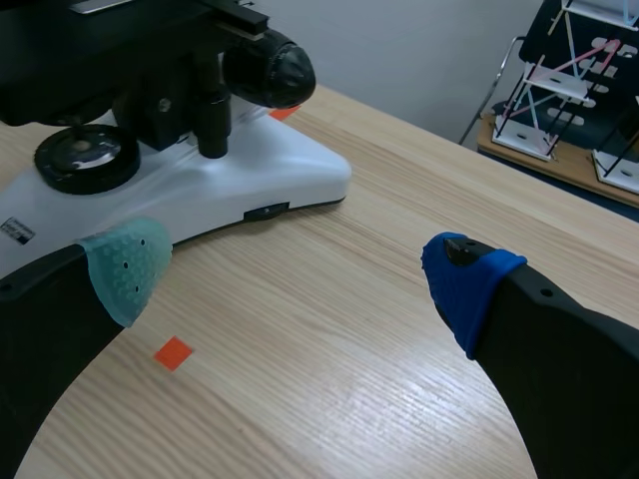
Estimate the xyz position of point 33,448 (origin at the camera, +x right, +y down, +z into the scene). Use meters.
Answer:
(-0.168, 0.122, 0.222)

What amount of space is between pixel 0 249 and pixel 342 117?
14.96 inches

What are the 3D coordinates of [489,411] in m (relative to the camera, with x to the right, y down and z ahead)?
(0.118, 0.125, 0.278)

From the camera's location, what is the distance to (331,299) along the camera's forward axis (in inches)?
12.57

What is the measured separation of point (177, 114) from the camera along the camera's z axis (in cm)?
28.6

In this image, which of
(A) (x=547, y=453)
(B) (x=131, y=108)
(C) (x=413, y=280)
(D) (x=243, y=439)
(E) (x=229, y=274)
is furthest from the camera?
(C) (x=413, y=280)

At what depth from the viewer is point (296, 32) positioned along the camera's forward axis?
1.35 m

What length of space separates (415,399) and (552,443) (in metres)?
0.21

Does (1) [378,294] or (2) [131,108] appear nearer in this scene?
(2) [131,108]

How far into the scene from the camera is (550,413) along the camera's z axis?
3.06 inches

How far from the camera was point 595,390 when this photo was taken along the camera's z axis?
0.220ft

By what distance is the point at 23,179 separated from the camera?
0.869 feet

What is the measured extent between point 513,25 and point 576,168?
47.3 centimetres

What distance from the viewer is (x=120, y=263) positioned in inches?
4.14

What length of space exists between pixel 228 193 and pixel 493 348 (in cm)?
25.6

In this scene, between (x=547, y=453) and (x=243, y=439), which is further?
(x=243, y=439)

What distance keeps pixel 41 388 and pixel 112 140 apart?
0.23 meters

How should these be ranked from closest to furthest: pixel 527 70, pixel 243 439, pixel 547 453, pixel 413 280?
1. pixel 547 453
2. pixel 243 439
3. pixel 413 280
4. pixel 527 70

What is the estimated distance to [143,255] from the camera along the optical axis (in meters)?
0.11

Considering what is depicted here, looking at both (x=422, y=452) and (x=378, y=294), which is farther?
(x=378, y=294)

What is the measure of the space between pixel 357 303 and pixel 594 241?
0.28 m

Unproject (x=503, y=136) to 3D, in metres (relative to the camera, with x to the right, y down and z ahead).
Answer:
(0.480, -0.274, 1.048)

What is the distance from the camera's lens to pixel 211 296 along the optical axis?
30.3 cm
